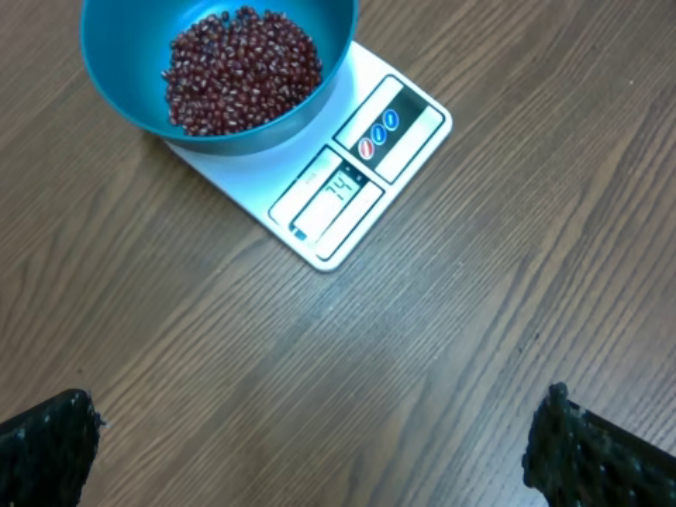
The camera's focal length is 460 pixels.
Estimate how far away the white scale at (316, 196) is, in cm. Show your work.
True span ≈ 15.0 cm
Edge pixels: (248, 211), (376, 58)
Span in the image = √((376 - 248)² + (211 - 58)²) = 199 px
Depth = focal length · true span / span in the image = 460 · 15.0 / 199 = 34.7 cm
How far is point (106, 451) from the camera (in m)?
0.321
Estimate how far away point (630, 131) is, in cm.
34.0
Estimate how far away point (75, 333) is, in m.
0.340
